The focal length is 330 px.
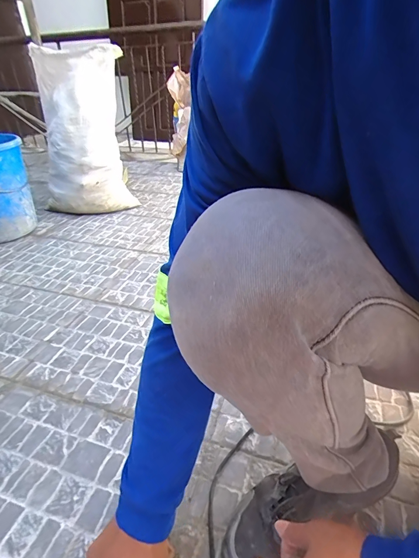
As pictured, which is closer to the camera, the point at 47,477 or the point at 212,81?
the point at 212,81

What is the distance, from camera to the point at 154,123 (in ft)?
7.93

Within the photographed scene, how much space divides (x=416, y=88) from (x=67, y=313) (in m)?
0.91

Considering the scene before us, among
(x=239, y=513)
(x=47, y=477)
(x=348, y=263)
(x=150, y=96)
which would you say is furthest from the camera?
(x=150, y=96)

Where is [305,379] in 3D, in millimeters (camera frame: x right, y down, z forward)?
(59, 63, 201)

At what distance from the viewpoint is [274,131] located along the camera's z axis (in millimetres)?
200

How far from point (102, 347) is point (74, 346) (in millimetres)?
71

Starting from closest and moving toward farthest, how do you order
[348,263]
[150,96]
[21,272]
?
[348,263], [21,272], [150,96]

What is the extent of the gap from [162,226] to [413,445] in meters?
1.10

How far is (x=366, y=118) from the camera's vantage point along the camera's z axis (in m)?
0.16

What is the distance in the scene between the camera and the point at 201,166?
0.26 meters

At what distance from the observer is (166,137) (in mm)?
2421

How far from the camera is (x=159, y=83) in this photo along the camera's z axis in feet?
7.96

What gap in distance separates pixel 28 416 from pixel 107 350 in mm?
206

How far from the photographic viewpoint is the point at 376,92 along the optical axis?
0.485 feet

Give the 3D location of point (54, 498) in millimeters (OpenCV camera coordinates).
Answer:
(-244, 346, 512)

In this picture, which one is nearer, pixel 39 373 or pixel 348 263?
pixel 348 263

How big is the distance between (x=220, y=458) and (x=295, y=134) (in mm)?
539

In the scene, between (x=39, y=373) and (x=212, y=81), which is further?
(x=39, y=373)

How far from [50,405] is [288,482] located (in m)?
0.47

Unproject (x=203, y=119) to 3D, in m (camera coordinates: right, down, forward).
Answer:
(-0.004, -0.112, 0.228)

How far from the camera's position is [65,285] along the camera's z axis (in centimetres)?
101.2

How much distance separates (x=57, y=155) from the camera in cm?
128.3
